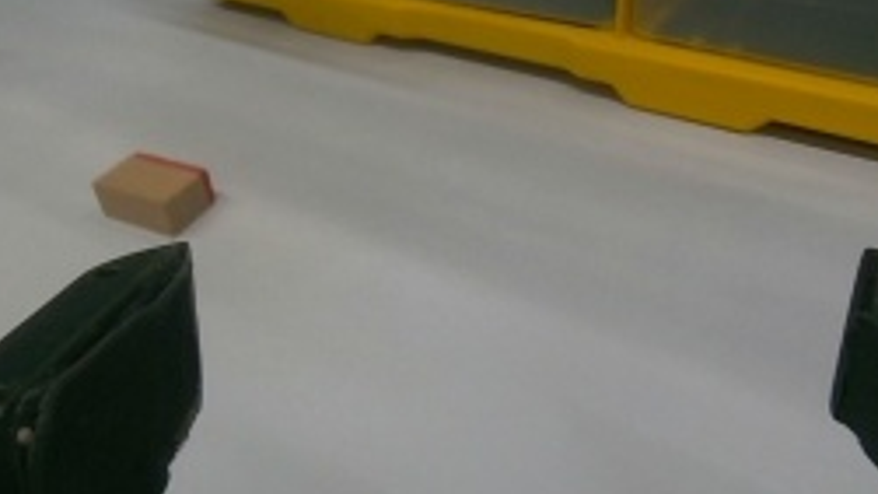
Measured end to end, the block at x=155, y=190 is approximately 1.6 inches.
The distance from the camera to the block at x=155, y=190 is 10.5 inches.
